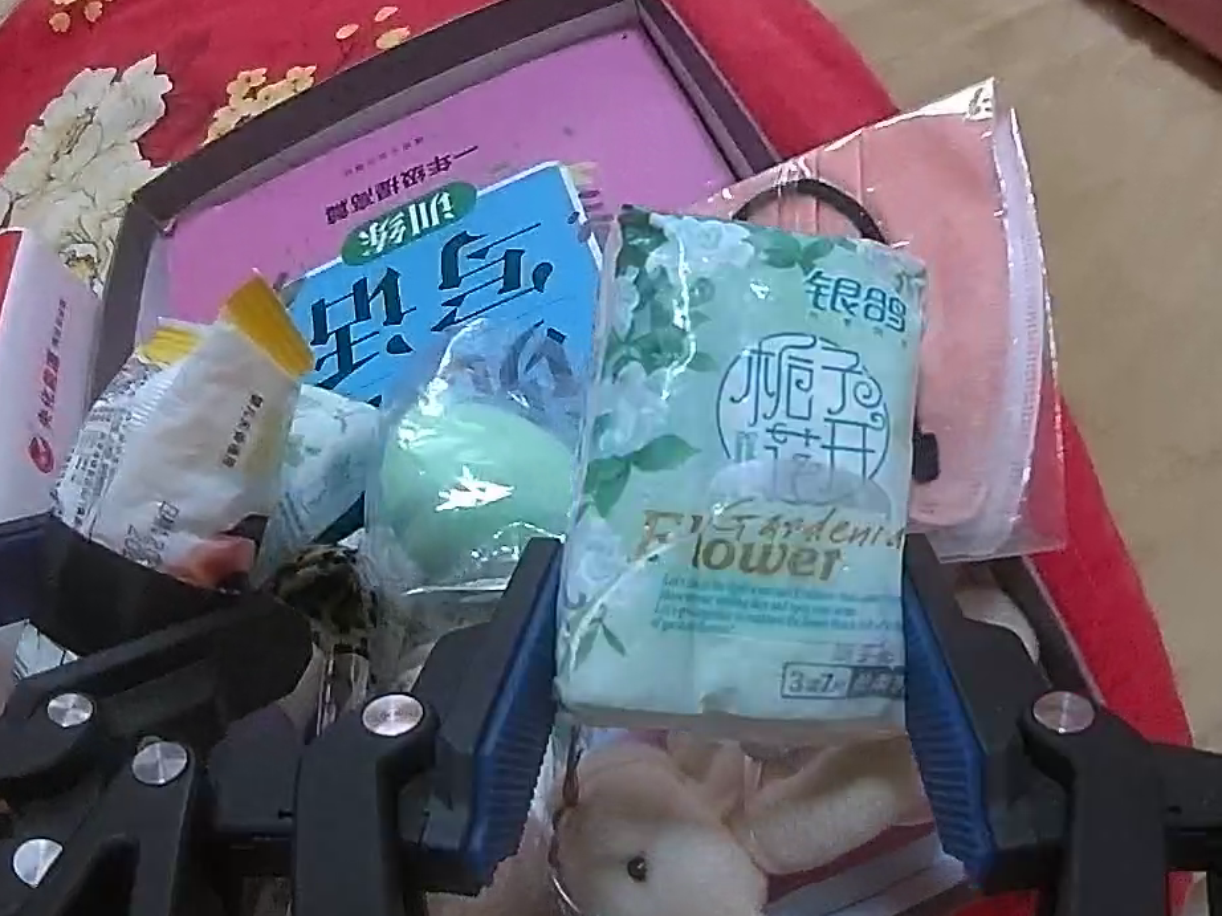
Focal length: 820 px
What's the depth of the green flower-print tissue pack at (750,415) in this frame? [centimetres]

10.6 cm.

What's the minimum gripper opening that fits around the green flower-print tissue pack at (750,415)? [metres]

0.043 m.

